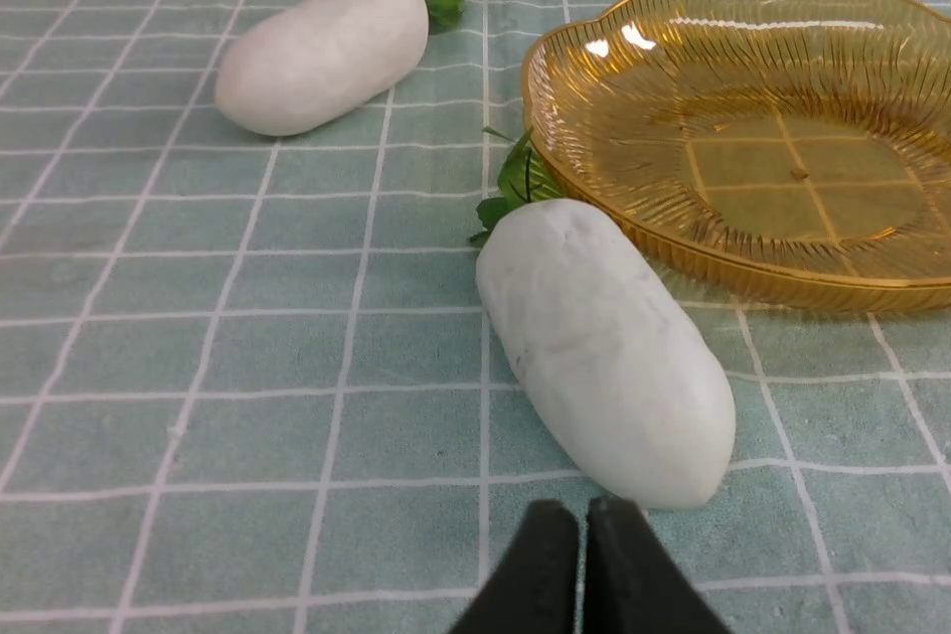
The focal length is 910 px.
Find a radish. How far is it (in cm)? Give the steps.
Pixel: (616, 368)
Edge pixels: (535, 408), (676, 303)
Apparent size = sqrt((676 - 535)^2 + (408 - 303)^2) = 176 px
Physical size ≈ 5.1 cm
Depth = focal length * physical size / apparent size = 910 * 5.1 / 176 = 26.4 cm
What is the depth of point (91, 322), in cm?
32.2
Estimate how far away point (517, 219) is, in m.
0.29
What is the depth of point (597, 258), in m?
0.27
